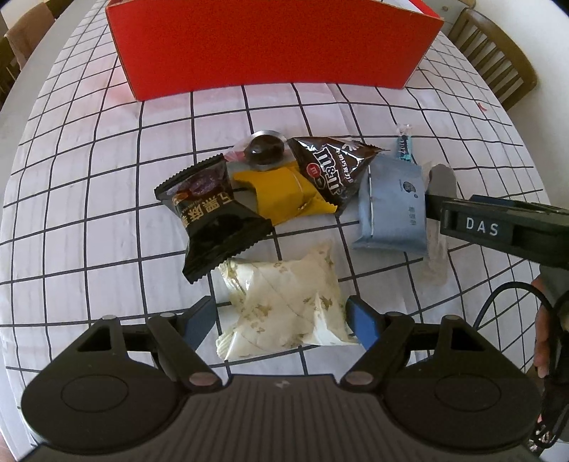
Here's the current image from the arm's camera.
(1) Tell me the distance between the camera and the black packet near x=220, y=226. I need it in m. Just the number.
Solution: 0.138
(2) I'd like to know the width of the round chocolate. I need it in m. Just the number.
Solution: 0.029
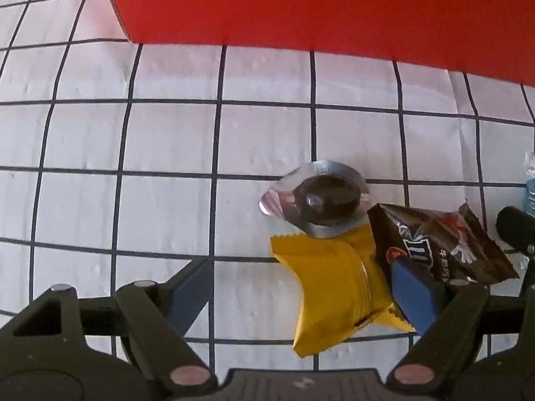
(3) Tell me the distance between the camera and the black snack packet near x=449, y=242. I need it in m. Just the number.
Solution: 0.140
